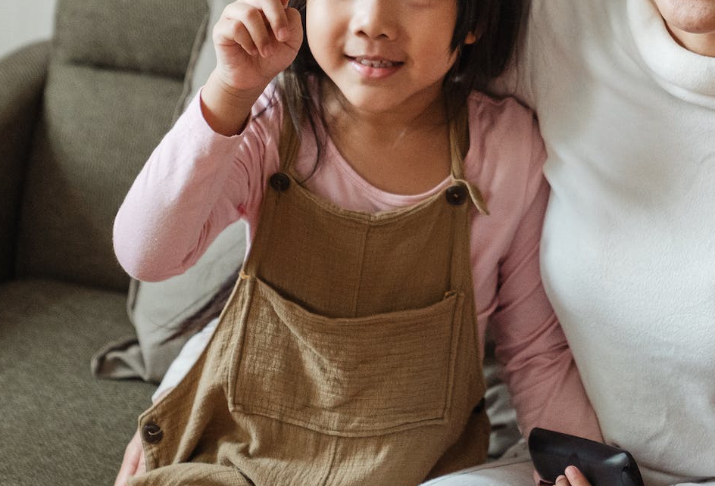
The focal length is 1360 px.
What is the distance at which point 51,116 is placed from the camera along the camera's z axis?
1.98m

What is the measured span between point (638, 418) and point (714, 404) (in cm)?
8

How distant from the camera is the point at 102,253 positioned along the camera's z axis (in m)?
1.96

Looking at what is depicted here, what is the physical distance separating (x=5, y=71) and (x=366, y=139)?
32.4 inches

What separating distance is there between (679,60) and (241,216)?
0.46 metres

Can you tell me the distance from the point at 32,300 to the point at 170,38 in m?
0.41

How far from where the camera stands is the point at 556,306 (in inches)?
53.3

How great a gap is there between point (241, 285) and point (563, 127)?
354mm

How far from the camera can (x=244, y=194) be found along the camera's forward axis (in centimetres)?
135

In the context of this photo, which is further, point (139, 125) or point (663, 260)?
point (139, 125)

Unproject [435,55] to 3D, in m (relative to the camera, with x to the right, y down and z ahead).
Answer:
(0.07, -0.18, 1.29)

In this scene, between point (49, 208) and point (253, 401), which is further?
point (49, 208)

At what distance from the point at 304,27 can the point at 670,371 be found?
0.49 meters

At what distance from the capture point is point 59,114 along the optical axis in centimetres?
197

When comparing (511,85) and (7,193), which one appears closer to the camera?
(511,85)

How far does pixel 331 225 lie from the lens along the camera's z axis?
1346mm

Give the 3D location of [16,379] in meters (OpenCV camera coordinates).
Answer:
(-0.41, 0.16, 1.72)

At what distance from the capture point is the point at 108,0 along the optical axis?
6.37ft

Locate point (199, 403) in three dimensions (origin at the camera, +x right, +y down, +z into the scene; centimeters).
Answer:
(-15, 16, 138)

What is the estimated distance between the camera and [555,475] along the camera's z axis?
1.30 meters

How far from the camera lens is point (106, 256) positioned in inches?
77.0
